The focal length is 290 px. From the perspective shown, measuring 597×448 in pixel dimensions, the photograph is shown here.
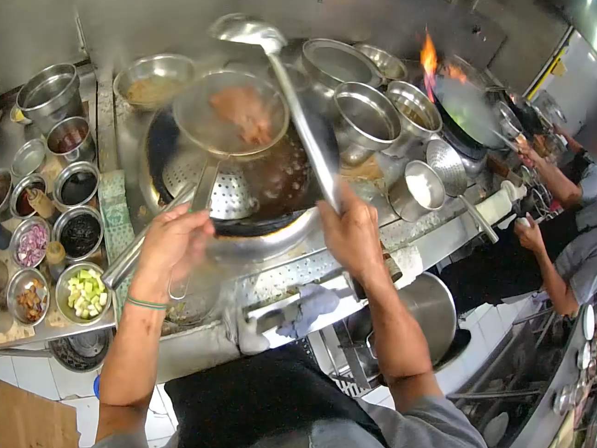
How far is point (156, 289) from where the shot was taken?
0.312 metres

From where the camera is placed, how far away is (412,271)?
757 mm

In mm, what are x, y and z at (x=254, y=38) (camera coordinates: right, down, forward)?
(-53, -271, 350)

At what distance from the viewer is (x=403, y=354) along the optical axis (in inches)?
14.79

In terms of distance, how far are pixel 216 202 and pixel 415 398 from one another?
0.487 meters

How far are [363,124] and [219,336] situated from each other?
756 millimetres

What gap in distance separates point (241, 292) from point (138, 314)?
0.356m

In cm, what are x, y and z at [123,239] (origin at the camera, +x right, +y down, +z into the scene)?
(-41.9, 4.3, 59.2)

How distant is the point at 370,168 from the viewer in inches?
36.30

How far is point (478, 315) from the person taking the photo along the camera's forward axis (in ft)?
5.213

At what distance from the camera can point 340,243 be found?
359 millimetres

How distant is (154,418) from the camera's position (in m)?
0.925

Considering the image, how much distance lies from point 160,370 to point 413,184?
2.752ft

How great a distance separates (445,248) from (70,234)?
113.8 centimetres

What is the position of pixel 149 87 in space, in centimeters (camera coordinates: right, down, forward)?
(-50.8, -48.4, 81.6)

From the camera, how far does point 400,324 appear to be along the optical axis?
1.237ft

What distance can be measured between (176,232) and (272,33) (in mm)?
324

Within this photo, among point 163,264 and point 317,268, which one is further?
point 317,268

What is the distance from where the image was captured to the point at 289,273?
0.705 meters
